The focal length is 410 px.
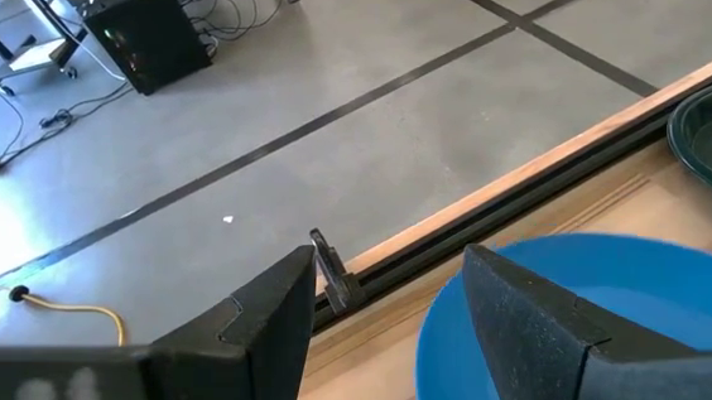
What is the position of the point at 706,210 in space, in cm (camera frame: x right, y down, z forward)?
(26.4, 0.8, 30.4)

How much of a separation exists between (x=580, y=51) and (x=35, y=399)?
2.068 m

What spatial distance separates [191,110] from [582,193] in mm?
2210

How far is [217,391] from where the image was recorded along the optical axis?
4.8 cm

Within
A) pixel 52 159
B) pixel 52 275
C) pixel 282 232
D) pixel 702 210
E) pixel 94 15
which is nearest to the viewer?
pixel 702 210

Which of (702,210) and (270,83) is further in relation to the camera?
(270,83)

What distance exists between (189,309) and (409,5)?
195.3cm

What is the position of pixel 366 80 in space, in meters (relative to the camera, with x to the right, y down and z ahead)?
(0.052, -0.583, 1.981)

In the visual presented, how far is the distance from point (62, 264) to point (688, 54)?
105.38 inches

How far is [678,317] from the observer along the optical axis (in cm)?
25.5

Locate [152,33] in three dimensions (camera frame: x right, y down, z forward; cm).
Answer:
(-112.1, -91.6, 222.1)

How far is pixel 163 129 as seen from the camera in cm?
215.8

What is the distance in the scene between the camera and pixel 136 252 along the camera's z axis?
166.0 centimetres

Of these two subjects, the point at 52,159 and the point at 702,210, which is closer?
the point at 702,210

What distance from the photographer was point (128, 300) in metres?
1.526

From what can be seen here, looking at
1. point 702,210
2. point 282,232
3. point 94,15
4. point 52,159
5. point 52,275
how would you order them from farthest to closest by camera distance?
point 52,159 > point 94,15 > point 52,275 > point 282,232 > point 702,210

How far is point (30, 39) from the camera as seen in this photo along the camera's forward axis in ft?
10.460

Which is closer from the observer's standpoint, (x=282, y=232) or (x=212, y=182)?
(x=282, y=232)

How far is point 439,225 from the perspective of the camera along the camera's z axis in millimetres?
334

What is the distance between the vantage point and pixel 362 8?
2430 millimetres

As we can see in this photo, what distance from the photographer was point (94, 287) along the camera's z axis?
160.5 centimetres

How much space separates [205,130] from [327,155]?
74.1 centimetres

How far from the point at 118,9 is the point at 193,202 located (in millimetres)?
1172
